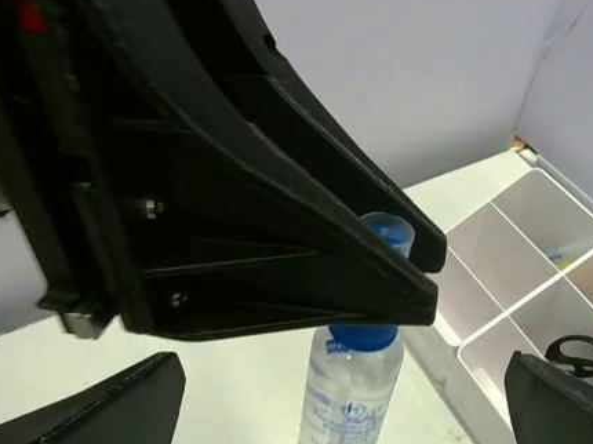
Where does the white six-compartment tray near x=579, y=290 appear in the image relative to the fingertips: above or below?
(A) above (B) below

A

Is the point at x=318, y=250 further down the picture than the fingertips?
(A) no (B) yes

A

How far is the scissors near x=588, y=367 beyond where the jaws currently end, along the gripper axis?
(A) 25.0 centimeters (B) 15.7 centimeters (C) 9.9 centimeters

B

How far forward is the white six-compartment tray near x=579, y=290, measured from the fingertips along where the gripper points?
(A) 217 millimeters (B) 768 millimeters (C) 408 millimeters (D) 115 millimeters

A

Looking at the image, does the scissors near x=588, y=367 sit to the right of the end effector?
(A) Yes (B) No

A

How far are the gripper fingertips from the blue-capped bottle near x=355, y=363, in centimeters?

2.0 centimeters.

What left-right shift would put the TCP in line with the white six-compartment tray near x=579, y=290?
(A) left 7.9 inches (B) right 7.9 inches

B

